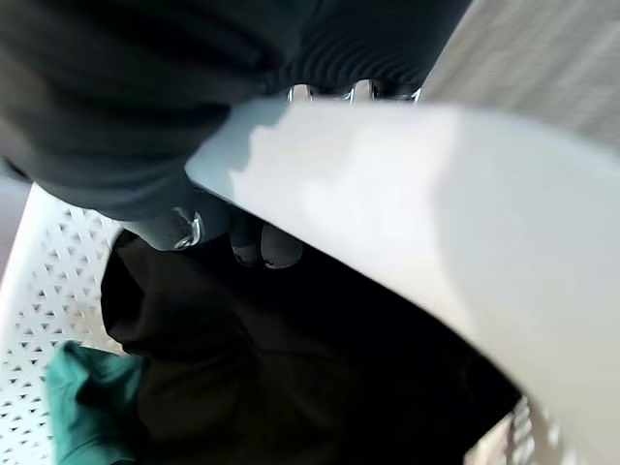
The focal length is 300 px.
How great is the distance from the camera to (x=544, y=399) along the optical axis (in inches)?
2.07

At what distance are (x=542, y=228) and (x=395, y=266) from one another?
0.074 ft

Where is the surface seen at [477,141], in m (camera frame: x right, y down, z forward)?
(0.026, -0.015, 0.045)

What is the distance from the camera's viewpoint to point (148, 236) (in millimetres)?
87

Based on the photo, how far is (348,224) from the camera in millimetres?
60

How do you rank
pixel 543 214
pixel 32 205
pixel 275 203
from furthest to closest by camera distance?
pixel 32 205 → pixel 275 203 → pixel 543 214

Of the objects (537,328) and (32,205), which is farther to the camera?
(32,205)

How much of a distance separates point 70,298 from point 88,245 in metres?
0.034

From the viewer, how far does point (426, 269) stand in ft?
0.181

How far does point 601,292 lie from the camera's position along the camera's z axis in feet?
0.139

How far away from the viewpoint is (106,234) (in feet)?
0.537

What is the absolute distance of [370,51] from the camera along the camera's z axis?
0.217 ft

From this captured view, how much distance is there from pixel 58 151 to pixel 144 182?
1.6cm

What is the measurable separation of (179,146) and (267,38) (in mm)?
27

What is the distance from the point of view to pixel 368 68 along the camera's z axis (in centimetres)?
7.3

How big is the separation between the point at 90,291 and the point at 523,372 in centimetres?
20.0

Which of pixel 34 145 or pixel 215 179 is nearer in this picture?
pixel 34 145

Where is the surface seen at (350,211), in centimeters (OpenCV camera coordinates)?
(1.1, -0.7, 5.9)

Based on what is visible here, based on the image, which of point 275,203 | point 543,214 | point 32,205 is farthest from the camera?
point 32,205

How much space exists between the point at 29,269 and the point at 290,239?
0.462 ft

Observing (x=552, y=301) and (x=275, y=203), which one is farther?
(x=275, y=203)

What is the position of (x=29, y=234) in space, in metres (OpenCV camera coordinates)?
(-0.127, -0.005, 0.147)

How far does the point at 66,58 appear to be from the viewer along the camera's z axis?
43 millimetres
